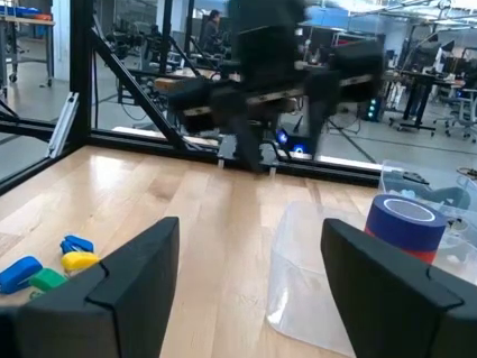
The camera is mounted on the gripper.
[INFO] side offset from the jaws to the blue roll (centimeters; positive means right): +14.3
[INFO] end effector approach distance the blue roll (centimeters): 17.7
